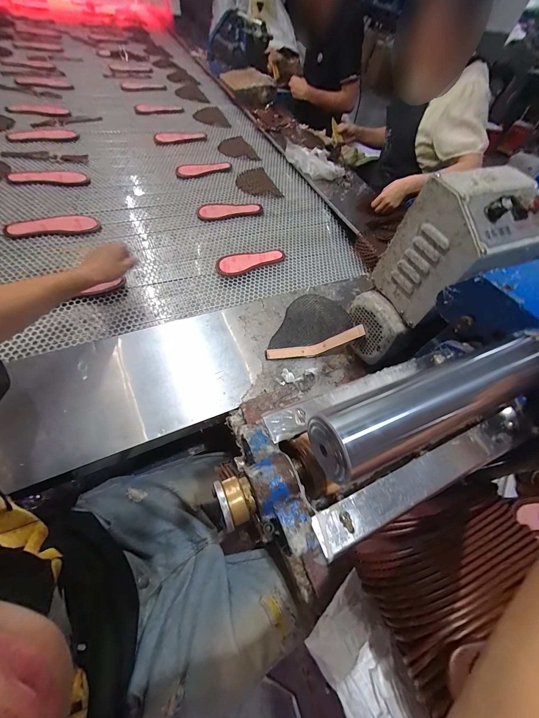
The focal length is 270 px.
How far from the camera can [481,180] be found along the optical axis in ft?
1.300

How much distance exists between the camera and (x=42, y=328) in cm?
62.1

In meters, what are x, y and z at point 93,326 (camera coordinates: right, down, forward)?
(-0.419, -0.078, 0.649)

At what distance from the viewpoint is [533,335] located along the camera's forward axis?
27.5 cm

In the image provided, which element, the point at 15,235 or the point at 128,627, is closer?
the point at 128,627

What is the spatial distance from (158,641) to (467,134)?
4.757ft

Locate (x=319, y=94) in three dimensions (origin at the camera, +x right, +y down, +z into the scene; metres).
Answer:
(0.223, -1.179, 1.189)

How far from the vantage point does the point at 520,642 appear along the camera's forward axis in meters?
0.180

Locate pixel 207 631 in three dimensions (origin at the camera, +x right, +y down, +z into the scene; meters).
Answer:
(-0.095, 0.417, 0.431)

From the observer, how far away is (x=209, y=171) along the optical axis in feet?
3.405

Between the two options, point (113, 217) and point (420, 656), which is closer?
point (420, 656)

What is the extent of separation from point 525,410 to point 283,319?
0.481 m

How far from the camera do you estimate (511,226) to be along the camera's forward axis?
0.394 meters

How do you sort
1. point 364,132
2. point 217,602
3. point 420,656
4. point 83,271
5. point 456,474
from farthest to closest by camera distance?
point 364,132 > point 83,271 > point 217,602 > point 420,656 > point 456,474

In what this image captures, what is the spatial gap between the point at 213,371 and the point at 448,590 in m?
0.485

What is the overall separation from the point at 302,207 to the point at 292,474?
1035 mm

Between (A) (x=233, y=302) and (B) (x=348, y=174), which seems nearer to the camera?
(A) (x=233, y=302)

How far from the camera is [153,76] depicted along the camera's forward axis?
131.4 cm

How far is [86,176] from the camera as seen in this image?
0.923m

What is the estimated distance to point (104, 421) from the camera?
1.649 feet

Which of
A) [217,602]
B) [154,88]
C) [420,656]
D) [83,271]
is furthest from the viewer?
[154,88]

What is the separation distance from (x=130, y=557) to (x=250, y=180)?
1.202 meters

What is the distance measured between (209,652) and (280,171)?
140.3cm
